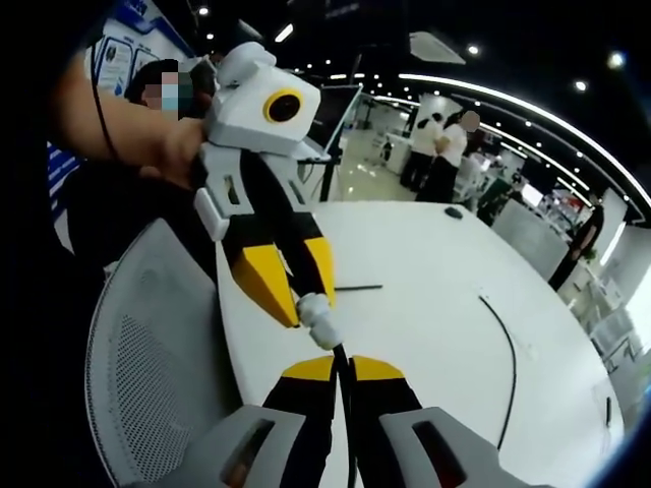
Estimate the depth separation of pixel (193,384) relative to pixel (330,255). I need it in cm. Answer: Estimated 5.1 cm.
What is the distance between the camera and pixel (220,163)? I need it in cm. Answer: Close to 11.2 cm.
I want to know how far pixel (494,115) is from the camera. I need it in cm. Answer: Maybe 366.4 cm.
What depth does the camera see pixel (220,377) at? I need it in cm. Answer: Close to 23.1 cm.
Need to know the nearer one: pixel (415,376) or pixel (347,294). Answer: It's pixel (415,376).
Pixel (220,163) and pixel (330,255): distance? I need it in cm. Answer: Best guess: 9.3 cm.
